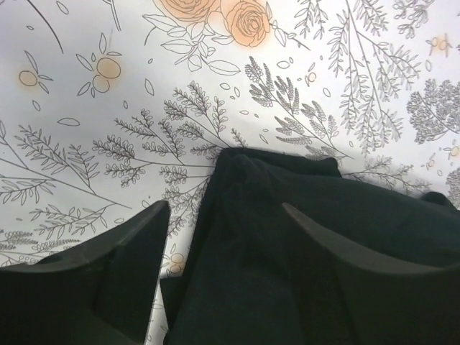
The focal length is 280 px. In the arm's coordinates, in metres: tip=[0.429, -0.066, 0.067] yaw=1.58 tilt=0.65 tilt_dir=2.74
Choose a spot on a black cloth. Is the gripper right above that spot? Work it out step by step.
Black cloth: pixel (257, 283)
Spot straight below the gripper: (201, 180)
Error right in the image ≈ 0.037 m
Error up in the image ≈ -0.078 m
Image right, in the arm's axes = (cos(yaw), sin(yaw)) = (cos(1.58), sin(1.58)) = (-0.009, 1.000)
Image up, in the arm's axes = (-sin(yaw), cos(yaw)) = (-1.000, -0.009)
Move = error right * image right + error up * image up = 0.037 * (-0.009, 1.000) + (-0.078) * (-1.000, -0.009) = (0.078, 0.038) m
Goal = tip + move = (0.429, -0.066) + (0.078, 0.038) = (0.507, -0.028) m
Length of the move = sqrt(0.078^2 + 0.038^2) = 0.087 m
Lined up (within 0.02 m)? 0.087 >= 0.02, so no
